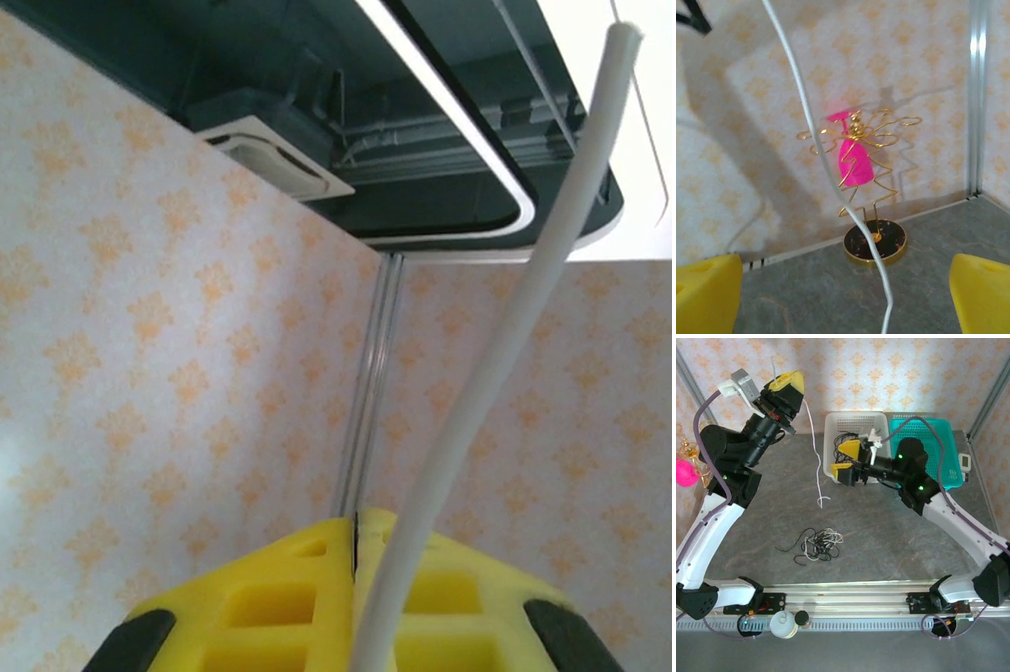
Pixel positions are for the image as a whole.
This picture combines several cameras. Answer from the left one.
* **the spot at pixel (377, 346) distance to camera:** 36.3 in
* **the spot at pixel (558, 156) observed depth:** 122.1 in
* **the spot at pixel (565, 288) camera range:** 30.6 in
